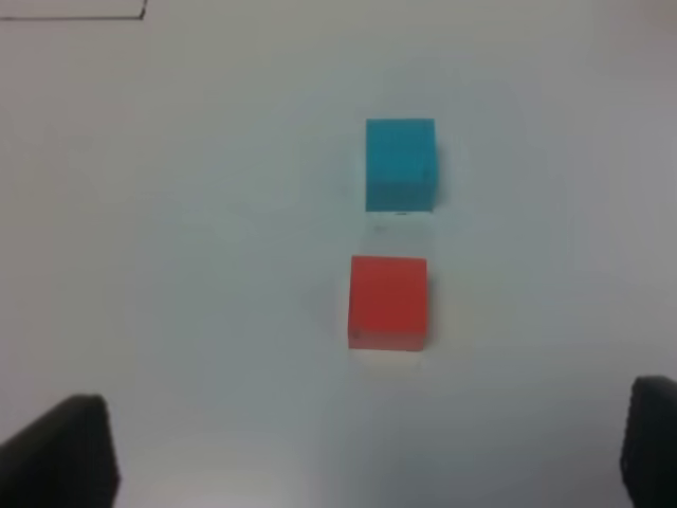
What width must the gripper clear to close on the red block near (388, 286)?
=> approximately 1.5 inches
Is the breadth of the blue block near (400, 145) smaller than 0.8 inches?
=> no
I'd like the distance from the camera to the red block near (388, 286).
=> approximately 12.7 inches
